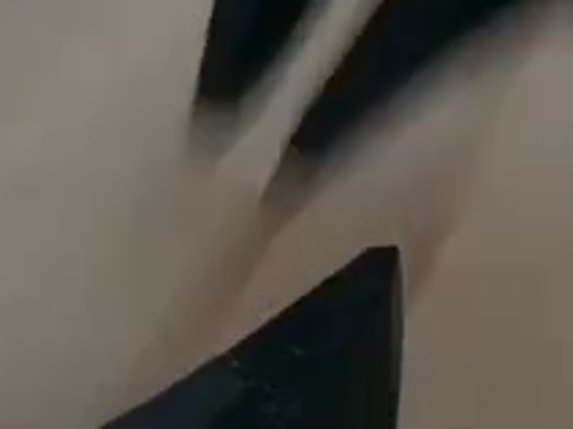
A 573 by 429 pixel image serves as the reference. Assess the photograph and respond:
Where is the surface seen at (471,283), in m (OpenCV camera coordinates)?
(0.059, 0.022, 0.279)

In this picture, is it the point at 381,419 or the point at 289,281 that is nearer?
the point at 381,419

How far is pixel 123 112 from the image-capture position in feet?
1.03

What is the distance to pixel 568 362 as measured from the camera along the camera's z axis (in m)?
0.26

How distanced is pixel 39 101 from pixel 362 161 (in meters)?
0.11

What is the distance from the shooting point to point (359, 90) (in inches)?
7.44

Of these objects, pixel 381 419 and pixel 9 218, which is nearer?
pixel 381 419

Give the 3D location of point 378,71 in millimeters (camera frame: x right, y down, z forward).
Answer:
(20, -30, 185)

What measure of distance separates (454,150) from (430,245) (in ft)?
0.14

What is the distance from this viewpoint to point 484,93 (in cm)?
32.2

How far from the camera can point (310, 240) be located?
0.29 metres

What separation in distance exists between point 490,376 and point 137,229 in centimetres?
11.7

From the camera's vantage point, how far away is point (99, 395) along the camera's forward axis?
0.855 feet

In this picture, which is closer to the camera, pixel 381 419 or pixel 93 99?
pixel 381 419

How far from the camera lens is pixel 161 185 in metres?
0.30

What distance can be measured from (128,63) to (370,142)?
90mm

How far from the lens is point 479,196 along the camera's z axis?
0.30m

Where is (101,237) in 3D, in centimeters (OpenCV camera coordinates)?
(-5.4, 0.6, 28.7)

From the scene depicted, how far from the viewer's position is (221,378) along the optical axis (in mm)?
74

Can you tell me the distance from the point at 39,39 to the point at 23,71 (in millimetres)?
16

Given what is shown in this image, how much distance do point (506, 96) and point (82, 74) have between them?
0.494ft
